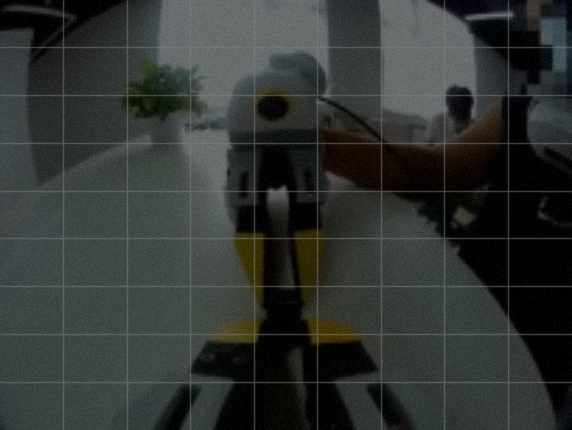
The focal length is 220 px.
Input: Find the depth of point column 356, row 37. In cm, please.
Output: Somewhere near 168.0 centimeters.
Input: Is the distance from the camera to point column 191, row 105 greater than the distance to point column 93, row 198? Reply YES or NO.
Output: YES
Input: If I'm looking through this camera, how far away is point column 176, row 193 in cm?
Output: Maybe 32.2 centimeters.
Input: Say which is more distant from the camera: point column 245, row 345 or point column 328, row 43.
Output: Point column 328, row 43 is the farther one.
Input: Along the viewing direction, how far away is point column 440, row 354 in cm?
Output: Point column 440, row 354 sits about 9.8 centimeters away.
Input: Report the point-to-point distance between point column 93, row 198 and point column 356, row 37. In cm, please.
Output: approx 250.0 centimeters
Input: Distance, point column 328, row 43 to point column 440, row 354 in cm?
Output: That's roughly 246.5 centimeters.
